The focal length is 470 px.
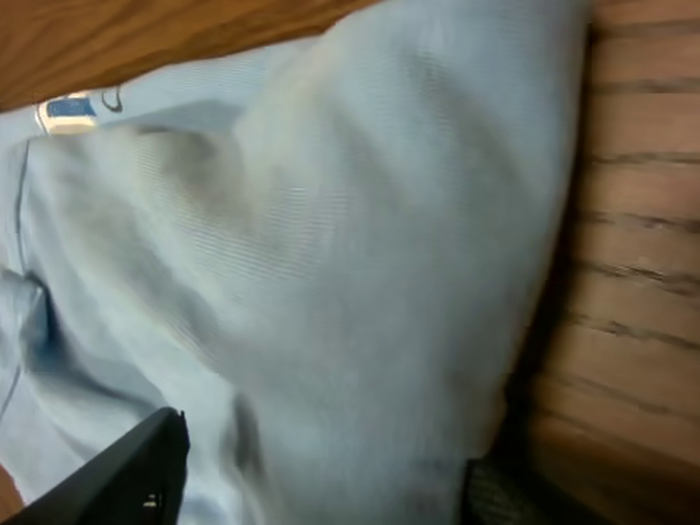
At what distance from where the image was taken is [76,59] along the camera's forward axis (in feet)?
0.719

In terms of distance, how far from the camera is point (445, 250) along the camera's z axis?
0.087m

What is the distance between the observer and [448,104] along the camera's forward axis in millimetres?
84

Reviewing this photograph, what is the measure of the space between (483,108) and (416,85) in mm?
12

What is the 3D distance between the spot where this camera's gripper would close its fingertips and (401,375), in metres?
0.023

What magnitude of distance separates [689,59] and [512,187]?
31mm

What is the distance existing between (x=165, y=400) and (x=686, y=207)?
14.0 centimetres

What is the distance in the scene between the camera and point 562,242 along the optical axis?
0.088m

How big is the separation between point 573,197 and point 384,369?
0.151 feet

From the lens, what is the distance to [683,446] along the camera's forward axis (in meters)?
0.077

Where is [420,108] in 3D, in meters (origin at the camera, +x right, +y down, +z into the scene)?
(0.012, -0.027, 0.085)

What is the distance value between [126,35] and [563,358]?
20.0 cm

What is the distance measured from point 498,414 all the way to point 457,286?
0.088ft

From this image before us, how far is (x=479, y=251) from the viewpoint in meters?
0.087

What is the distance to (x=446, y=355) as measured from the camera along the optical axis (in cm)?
9.1

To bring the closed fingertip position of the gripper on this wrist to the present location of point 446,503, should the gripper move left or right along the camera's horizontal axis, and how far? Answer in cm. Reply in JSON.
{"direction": "right", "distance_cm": 2.7}

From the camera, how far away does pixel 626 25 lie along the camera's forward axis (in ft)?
0.268

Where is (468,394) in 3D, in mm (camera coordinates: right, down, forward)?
(22, 25, 92)

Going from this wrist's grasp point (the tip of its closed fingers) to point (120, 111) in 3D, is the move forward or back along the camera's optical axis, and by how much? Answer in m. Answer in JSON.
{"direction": "forward", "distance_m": 0.074}

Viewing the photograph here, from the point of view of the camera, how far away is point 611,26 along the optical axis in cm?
8.3

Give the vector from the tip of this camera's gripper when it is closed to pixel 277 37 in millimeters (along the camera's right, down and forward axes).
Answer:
(-12, -99, 38)

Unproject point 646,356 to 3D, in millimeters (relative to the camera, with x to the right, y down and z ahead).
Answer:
(47, 15, 80)
